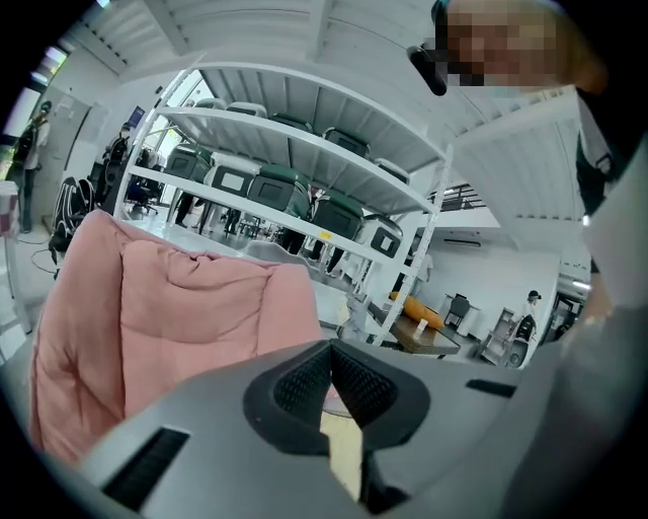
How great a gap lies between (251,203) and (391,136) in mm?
1005

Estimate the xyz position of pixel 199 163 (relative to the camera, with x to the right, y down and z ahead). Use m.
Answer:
(-0.744, -0.578, 0.660)

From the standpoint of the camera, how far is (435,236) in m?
4.290

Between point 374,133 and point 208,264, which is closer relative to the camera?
point 208,264

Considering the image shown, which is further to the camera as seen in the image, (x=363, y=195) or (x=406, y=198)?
(x=363, y=195)

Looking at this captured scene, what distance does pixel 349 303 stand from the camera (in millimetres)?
852

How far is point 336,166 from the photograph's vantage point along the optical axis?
0.849 meters

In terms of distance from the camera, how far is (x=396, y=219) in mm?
1213

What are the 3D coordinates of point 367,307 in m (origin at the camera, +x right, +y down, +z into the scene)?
(0.364, 0.410, 1.291)

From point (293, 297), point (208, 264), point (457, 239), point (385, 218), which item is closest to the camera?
point (208, 264)

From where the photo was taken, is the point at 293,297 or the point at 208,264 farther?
the point at 293,297

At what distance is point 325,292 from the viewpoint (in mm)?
1196

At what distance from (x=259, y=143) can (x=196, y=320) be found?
3.439 ft

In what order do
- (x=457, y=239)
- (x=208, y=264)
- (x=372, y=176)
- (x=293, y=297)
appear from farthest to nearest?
(x=457, y=239) → (x=372, y=176) → (x=293, y=297) → (x=208, y=264)

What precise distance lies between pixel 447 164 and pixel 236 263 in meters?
1.300

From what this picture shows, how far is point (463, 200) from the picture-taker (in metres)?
3.033

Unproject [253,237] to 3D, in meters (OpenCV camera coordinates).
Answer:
(-2.235, -0.728, 4.453)

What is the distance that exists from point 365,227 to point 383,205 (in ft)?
1.280

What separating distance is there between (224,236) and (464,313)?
5503mm

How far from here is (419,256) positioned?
820mm

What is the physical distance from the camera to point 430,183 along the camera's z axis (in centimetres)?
121.3

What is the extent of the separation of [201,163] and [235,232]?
3.719 m

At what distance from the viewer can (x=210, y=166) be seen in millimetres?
726
